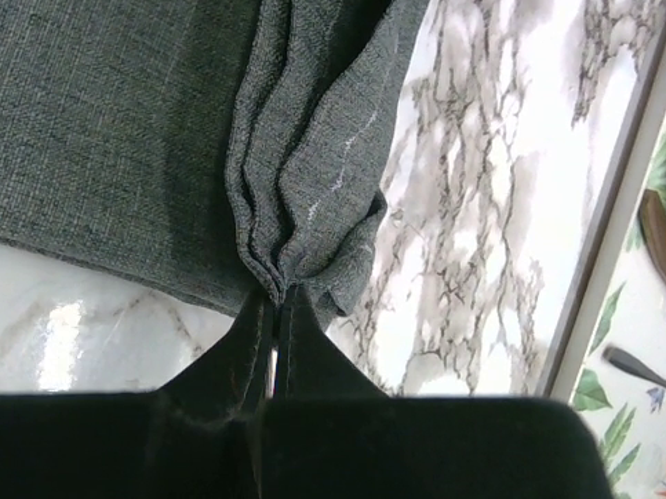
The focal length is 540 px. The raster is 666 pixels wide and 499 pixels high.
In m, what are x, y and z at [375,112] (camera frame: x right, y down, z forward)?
(0.014, -0.044, 0.173)

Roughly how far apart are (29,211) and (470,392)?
0.766 feet

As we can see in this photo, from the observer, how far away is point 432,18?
0.221m

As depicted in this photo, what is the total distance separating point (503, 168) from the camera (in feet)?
0.871

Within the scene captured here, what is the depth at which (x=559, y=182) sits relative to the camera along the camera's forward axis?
11.41 inches

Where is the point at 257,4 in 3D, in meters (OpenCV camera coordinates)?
(-0.025, -0.080, 0.172)

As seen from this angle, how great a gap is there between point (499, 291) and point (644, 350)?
0.494ft

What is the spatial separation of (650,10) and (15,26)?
1.006ft

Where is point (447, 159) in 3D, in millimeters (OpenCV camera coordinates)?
(51, -41, 245)

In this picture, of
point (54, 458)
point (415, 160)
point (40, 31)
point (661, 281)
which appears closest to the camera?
point (54, 458)

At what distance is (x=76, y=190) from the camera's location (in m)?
0.156

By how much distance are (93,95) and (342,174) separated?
0.256ft

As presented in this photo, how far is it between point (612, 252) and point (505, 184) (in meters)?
0.086

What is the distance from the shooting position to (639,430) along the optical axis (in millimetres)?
397

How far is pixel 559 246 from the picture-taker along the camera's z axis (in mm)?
304

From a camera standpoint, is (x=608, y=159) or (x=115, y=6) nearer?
(x=115, y=6)

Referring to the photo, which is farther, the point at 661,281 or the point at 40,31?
the point at 661,281

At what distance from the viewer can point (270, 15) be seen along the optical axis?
0.556ft

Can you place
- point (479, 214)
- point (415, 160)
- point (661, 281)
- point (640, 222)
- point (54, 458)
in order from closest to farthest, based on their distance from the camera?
point (54, 458), point (415, 160), point (479, 214), point (640, 222), point (661, 281)

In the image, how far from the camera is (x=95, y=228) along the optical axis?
160 mm

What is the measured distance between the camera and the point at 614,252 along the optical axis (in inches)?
12.01

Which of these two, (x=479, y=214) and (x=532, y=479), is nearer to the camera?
(x=532, y=479)

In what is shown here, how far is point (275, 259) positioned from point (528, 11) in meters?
0.181
